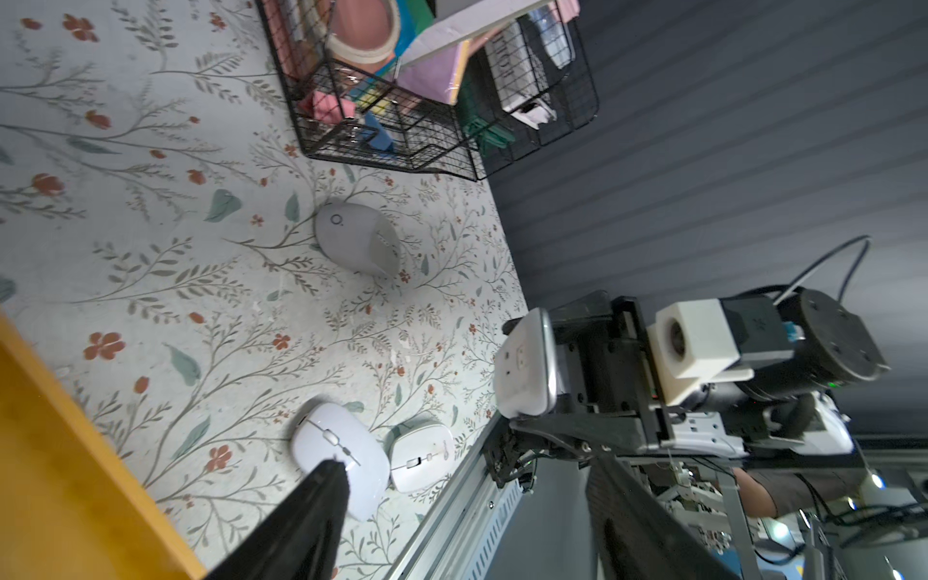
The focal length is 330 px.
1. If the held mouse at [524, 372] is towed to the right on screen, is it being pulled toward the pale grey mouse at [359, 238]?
no
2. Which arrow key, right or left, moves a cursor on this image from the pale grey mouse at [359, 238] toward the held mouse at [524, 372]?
right
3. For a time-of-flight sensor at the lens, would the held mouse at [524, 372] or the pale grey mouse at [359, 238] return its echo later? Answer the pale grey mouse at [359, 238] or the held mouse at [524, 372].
the pale grey mouse
